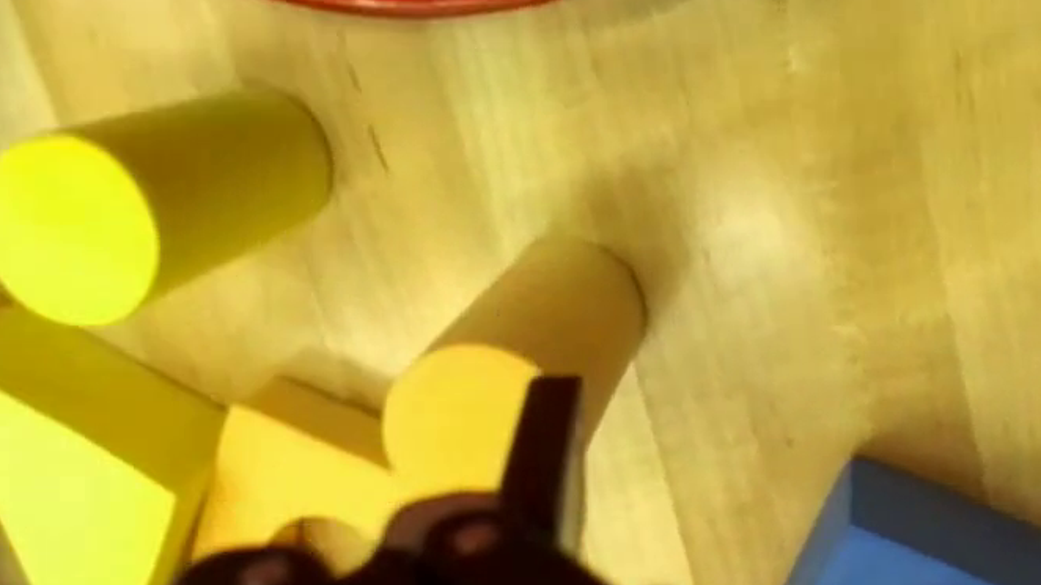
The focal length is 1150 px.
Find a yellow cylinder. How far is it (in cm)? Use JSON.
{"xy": [132, 198], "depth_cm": 21.6}
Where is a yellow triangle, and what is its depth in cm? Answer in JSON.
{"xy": [84, 431], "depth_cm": 28.1}
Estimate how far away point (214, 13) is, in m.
0.281
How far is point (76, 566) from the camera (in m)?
0.289
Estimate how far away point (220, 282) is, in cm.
30.3
